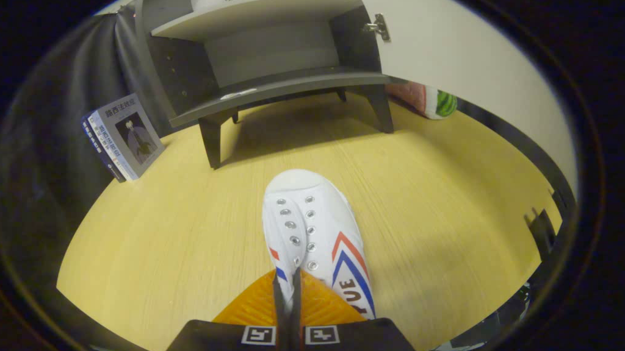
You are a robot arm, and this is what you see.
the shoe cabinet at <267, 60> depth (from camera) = 46 cm.
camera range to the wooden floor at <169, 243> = 21 cm.
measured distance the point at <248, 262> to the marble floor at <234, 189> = Marble floor not visible.
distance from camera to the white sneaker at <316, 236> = 16 cm.
